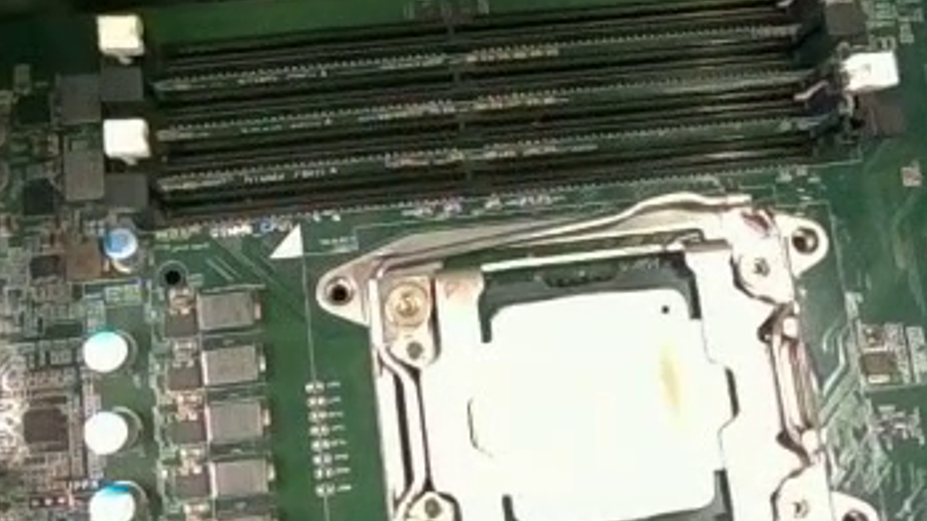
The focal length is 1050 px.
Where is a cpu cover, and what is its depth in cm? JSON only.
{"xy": [774, 384], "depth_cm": 20.0}
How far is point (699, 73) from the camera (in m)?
0.214
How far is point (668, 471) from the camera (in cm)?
19.4
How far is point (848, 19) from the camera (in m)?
0.201
